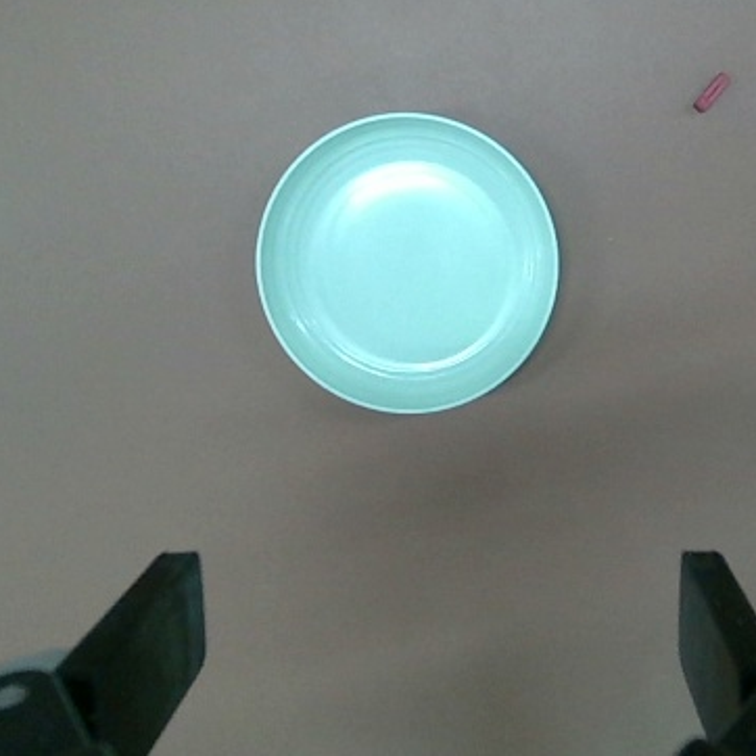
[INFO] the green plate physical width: 0.197 m
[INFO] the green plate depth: 0.545 m
